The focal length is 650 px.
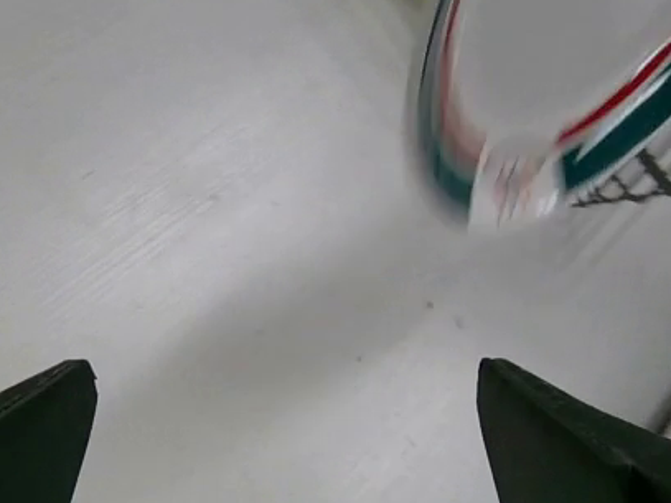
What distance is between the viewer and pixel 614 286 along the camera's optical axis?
21.75 inches

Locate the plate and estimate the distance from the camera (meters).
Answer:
(599, 47), 0.261 meters

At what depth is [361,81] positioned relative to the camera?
49.5cm

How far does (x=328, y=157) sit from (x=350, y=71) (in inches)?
2.84

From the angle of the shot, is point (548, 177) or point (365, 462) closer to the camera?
point (548, 177)

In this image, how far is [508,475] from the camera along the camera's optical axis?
12.7 cm

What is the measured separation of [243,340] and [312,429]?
7.5cm

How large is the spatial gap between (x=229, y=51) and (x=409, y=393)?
0.27 m

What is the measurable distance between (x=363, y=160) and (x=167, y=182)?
14.5 centimetres

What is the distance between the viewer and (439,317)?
478mm

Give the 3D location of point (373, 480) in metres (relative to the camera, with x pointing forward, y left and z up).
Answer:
(0.430, -0.026, -0.156)

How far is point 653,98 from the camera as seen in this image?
0.29 m

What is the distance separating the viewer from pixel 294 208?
0.45m

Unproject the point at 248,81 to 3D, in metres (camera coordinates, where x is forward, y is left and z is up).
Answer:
(0.455, 0.061, 0.117)

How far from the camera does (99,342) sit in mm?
381

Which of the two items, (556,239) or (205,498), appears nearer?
(205,498)

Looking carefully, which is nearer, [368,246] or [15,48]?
[15,48]

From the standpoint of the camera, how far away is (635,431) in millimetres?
97
